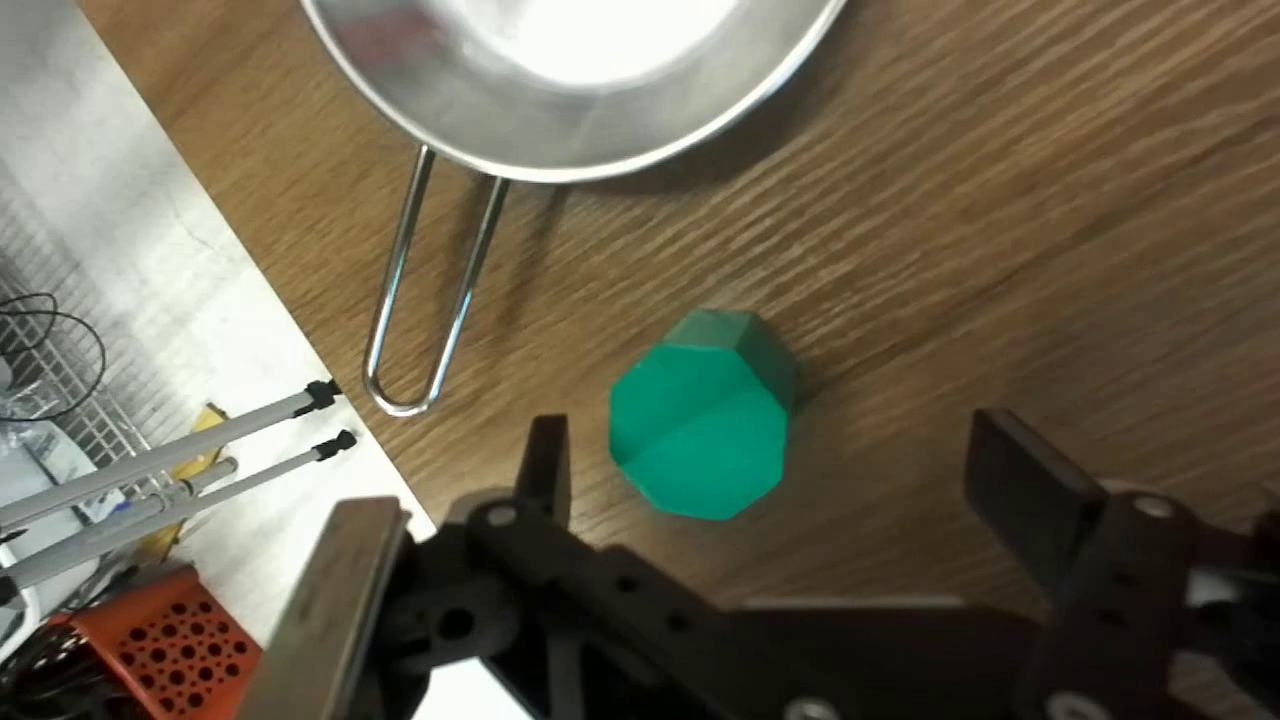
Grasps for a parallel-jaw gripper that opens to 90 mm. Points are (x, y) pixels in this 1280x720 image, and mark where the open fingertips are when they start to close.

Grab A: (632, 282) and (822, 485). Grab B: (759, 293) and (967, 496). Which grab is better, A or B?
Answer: A

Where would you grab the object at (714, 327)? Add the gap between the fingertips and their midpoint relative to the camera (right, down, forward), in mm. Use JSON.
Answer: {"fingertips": [[607, 336], [828, 454]], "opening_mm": 63, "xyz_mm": [19, 8, 186]}

